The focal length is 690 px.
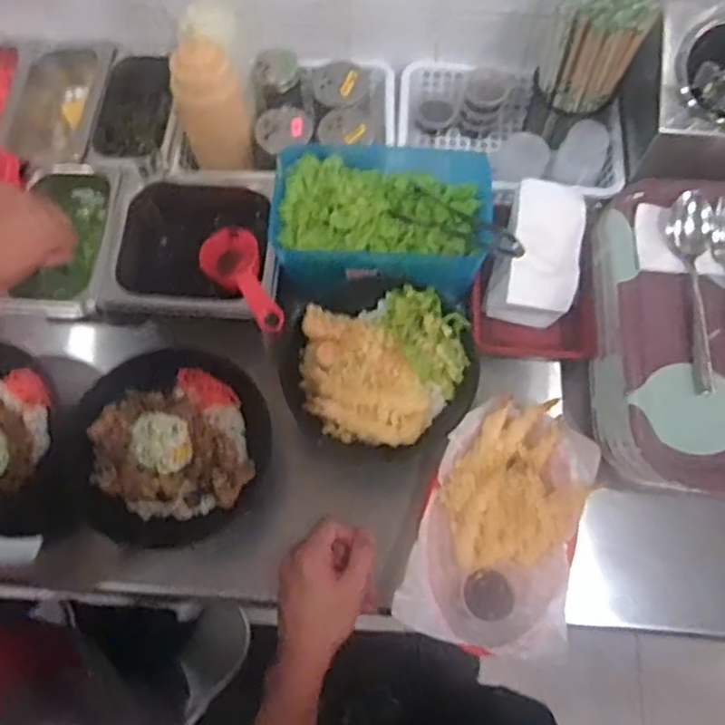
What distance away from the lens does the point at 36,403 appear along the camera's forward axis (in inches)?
26.18

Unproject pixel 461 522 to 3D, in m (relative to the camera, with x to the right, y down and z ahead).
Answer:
(0.092, 0.149, 0.639)

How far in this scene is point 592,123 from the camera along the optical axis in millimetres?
722

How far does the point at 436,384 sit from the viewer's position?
66.0cm

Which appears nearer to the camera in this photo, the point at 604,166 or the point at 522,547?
the point at 522,547

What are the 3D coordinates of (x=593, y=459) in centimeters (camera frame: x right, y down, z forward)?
(20.9, 8.8, 62.2)

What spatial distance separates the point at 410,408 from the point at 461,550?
0.140m

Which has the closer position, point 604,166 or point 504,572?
point 504,572

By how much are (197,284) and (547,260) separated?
366 millimetres

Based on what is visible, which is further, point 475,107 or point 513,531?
point 475,107

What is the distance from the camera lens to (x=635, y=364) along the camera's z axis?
2.039 feet

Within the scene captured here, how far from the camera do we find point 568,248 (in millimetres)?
683

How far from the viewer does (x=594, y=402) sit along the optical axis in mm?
681

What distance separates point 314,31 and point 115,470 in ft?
1.701

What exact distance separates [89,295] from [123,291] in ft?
0.110

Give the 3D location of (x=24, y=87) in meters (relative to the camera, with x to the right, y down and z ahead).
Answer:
(-0.380, -0.309, 0.770)

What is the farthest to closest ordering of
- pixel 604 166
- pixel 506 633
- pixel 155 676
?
1. pixel 155 676
2. pixel 604 166
3. pixel 506 633

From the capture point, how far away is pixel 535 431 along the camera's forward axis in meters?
0.651

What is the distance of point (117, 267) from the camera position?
69.1 centimetres

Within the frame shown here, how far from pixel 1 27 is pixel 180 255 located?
1.163ft

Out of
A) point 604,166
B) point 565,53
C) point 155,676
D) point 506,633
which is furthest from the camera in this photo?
point 155,676

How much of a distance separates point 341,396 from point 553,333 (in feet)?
0.823

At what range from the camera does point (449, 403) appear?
0.654 m
